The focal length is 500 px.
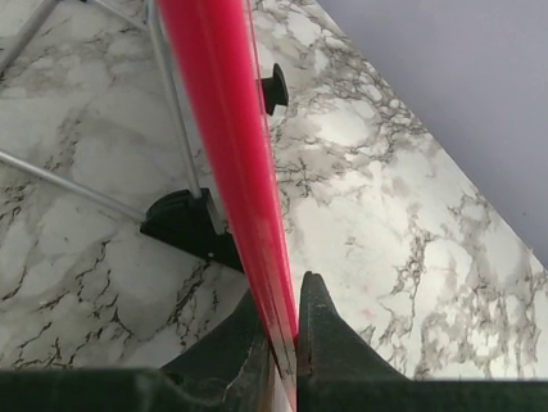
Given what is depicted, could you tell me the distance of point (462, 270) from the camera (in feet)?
1.462

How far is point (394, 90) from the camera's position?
0.589m

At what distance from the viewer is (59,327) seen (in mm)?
222

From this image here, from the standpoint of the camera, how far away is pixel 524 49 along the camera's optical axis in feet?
1.655

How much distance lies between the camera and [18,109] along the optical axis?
26.9 cm

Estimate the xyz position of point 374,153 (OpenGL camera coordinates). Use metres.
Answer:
(0.093, 0.049, -0.462)

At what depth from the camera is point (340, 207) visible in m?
0.387

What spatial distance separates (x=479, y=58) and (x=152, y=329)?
45.7 cm

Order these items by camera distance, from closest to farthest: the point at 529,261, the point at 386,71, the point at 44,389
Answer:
1. the point at 44,389
2. the point at 529,261
3. the point at 386,71

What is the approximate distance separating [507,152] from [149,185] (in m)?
0.433

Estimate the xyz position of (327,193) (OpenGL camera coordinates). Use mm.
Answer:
(42, 10, -388)

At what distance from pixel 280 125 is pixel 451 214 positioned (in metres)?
0.206

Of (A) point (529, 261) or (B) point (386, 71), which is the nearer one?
(A) point (529, 261)

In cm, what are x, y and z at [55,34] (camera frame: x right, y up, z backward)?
(-12.9, 10.2, -31.2)

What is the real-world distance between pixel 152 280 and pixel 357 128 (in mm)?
273

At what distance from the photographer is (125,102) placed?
31.6cm

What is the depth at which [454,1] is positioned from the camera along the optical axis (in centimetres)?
52.1

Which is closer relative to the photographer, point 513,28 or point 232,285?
point 232,285

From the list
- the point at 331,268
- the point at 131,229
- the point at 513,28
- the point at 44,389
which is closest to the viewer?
the point at 44,389

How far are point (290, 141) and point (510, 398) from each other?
0.368 metres

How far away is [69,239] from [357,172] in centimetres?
25.1

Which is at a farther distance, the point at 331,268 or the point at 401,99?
the point at 401,99

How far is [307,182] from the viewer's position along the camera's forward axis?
0.379 meters
